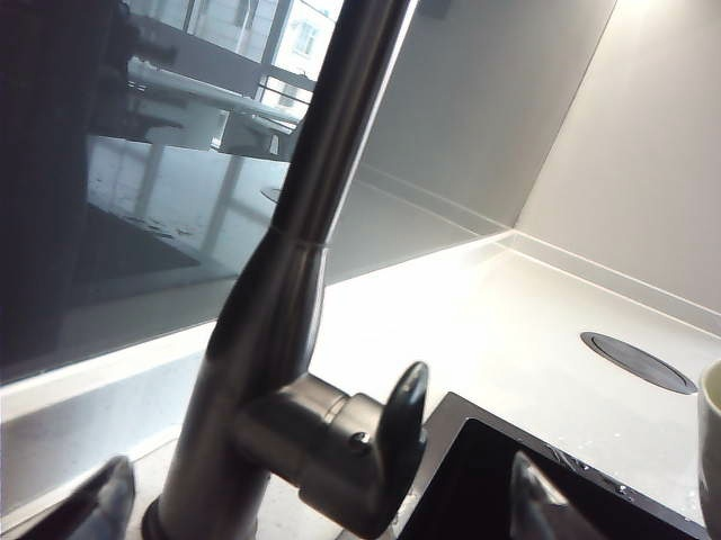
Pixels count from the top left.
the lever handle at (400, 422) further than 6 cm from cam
yep

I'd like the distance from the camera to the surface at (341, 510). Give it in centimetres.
17 cm

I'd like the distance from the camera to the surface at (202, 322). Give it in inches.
12 in

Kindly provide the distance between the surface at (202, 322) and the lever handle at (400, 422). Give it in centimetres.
22 cm

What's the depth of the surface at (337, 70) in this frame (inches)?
7 in

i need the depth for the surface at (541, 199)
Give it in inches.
48 in

